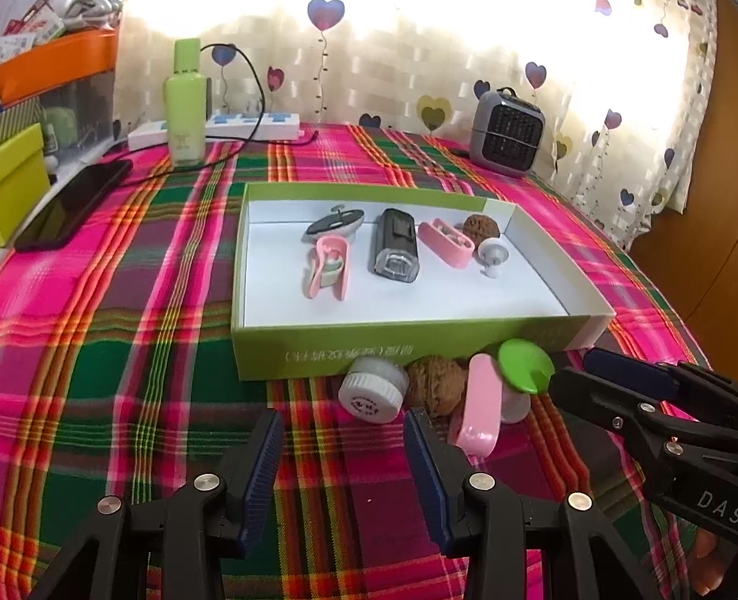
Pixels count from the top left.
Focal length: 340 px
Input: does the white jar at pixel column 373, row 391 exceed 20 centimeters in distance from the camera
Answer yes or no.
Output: no
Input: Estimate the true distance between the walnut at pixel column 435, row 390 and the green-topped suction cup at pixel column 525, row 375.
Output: 4.5 centimeters
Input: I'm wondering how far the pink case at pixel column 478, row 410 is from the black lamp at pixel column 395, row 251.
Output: 11.3 centimeters
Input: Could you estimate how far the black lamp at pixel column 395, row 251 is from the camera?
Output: 21.1 centimeters
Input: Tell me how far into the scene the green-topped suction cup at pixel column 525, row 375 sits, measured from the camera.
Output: 14.5 centimeters
